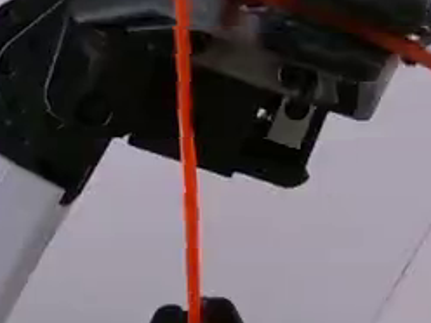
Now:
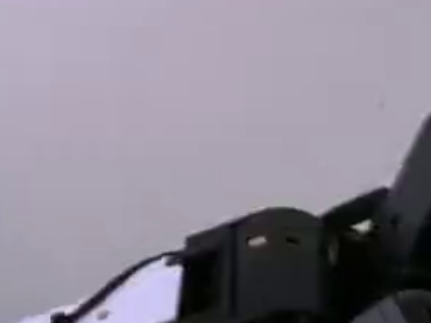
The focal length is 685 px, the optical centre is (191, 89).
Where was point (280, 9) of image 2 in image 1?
out of view
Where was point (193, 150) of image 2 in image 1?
hidden
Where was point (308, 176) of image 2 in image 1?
[381, 155]
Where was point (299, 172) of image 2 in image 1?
[371, 152]
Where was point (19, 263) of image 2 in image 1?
[84, 270]
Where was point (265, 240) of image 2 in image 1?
moved
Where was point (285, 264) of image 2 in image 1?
moved
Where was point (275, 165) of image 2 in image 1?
[344, 146]
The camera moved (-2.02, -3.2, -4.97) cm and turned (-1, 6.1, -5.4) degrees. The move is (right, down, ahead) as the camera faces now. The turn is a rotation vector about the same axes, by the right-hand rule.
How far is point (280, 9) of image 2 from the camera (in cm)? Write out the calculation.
Same point in image 1: out of view, so can't triangulate
Depth by eye ≈ 89.6 cm
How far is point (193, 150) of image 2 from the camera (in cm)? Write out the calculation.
Same point in image 1: hidden, so can't triangulate
Depth by eye ≈ 90.1 cm
